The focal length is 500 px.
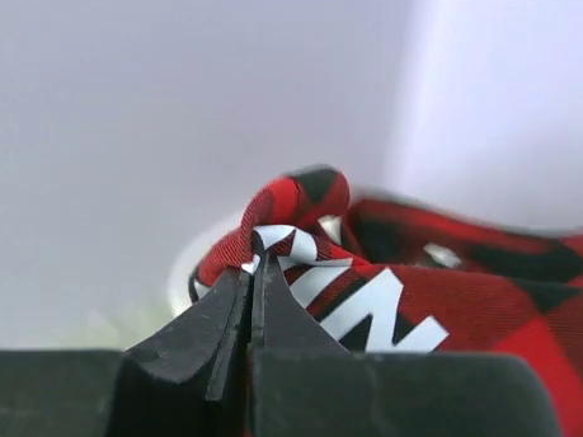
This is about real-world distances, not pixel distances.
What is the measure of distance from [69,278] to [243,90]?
28.8 cm

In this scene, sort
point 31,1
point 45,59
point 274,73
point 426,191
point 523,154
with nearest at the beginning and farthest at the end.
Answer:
1. point 31,1
2. point 45,59
3. point 523,154
4. point 274,73
5. point 426,191

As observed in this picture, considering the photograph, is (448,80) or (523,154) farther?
(448,80)

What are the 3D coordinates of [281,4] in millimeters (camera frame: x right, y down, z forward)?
(-8, -170, 390)

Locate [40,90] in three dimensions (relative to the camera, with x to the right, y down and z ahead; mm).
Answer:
(-190, -96, 364)

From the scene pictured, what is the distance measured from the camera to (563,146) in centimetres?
34.6

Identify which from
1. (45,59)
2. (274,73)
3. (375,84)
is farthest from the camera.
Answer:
(375,84)

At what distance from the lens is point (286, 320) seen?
0.301 feet

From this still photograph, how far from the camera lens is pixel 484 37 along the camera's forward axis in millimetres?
383

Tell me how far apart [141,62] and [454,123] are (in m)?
0.281

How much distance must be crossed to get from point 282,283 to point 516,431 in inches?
3.33

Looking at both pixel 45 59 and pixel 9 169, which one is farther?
pixel 9 169

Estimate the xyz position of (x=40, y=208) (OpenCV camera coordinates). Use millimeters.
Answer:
(-232, -9, 449)

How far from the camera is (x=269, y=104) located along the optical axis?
0.465 meters

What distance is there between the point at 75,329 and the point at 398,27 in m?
0.508

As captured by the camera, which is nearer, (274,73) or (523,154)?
(523,154)

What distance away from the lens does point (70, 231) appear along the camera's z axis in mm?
486

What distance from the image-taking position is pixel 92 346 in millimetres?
604

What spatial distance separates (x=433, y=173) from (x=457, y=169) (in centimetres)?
4.9

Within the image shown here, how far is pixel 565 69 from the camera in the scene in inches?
12.67

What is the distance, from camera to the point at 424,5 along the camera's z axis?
1.450ft

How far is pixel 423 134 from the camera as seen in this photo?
1.705 ft

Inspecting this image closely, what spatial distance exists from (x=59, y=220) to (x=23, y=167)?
7.6cm
